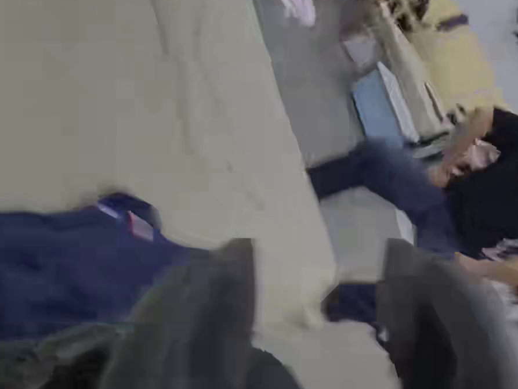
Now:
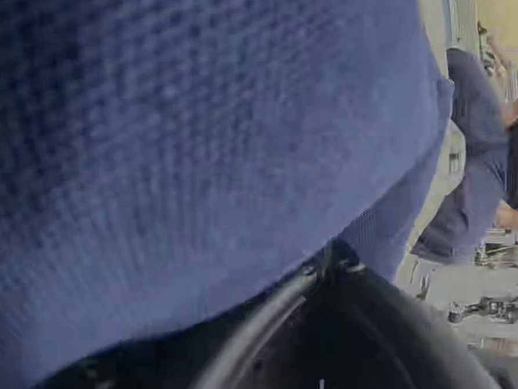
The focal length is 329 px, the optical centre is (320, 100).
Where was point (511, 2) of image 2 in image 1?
[456, 50]
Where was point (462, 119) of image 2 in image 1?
[395, 199]
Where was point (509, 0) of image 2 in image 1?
[454, 50]
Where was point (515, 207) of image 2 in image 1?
[475, 255]
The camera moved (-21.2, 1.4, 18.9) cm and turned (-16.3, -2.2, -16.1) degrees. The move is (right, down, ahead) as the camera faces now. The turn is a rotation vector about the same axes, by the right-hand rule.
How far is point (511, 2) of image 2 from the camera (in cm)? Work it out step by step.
In image 1: (456, 50)
Lens distortion: too large to triangulate
Estimated depth ≈ 416.0 cm
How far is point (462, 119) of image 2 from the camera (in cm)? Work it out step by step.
In image 1: (395, 199)
Lens distortion: too large to triangulate
Estimated depth ≈ 97.2 cm
